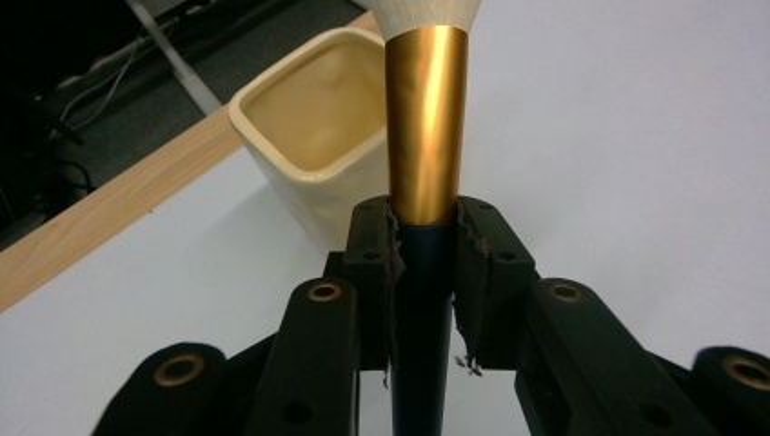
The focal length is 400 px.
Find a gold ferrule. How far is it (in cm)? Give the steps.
Pixel: (425, 53)
Endpoints: (426, 28), (426, 224)
Size in the image = 224 - 28 = 196 px
Actual size ≈ 4.1 cm
Distance from the camera = focal length · actual size / size in the image = 400 · 4.1 / 196 = 8.4 cm
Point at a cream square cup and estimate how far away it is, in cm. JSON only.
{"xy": [306, 113], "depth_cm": 22.1}
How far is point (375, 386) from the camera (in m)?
0.213
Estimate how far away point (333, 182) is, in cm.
15.3
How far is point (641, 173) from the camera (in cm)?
25.0
